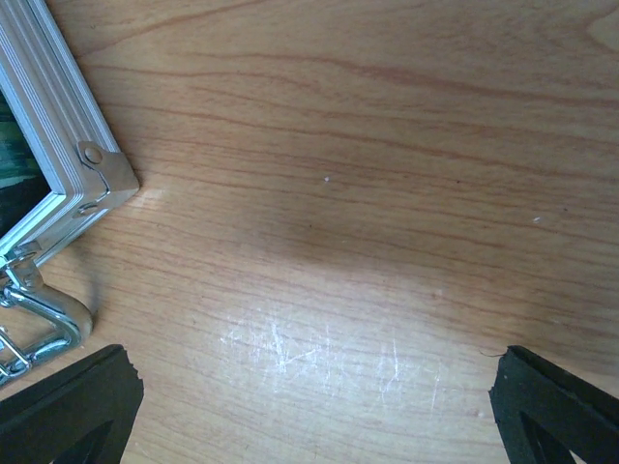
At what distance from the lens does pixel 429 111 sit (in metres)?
0.104

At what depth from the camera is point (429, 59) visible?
0.334 ft

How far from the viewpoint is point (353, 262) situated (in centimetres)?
11.9

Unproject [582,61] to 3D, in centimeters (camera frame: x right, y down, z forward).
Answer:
(6.5, -4.1, 9.0)

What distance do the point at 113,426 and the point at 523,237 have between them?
4.35 inches

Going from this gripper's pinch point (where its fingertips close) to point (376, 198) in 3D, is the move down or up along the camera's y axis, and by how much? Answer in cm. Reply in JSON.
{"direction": "up", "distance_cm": 4.4}

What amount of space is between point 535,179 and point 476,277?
3.0cm

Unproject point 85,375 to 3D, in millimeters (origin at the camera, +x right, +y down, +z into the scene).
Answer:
(-44, 28, 74)

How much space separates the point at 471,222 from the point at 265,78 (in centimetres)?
7.6

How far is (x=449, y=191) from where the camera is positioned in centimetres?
10.5

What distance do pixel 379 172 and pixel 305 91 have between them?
34mm

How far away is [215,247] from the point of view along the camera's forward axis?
0.137 meters

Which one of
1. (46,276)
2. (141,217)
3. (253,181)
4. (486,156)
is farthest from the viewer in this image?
(46,276)

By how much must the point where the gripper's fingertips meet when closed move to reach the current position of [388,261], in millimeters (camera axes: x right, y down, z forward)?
(23, -25, 20)

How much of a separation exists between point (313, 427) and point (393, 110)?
11.0 centimetres

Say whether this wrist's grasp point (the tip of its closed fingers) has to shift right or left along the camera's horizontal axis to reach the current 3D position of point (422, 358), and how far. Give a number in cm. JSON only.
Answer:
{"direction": "right", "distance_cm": 3.3}

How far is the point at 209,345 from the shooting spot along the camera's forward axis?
0.145 meters

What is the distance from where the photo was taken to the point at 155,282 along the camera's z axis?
5.90 inches

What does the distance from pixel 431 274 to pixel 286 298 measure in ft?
0.159

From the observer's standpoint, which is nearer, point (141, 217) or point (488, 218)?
point (488, 218)

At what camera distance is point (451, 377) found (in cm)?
11.4

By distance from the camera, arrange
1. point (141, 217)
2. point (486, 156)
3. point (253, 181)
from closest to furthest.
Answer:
1. point (486, 156)
2. point (253, 181)
3. point (141, 217)

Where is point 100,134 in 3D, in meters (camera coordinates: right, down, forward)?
(-0.076, -0.035, 0.135)

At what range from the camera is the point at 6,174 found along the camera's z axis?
0.382ft

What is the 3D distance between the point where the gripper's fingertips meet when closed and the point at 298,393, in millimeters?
46

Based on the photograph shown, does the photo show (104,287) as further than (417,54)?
Yes

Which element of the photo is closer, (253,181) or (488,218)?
(488,218)
